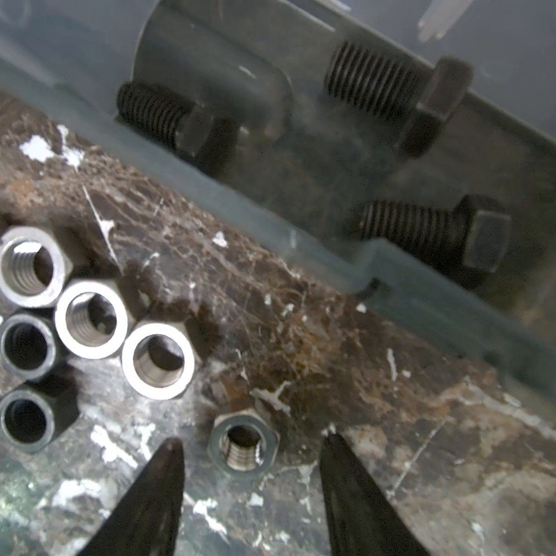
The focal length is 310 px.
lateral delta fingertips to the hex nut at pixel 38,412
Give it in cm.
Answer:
left: 7.3 cm
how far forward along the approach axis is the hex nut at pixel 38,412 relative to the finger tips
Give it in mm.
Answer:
15 mm
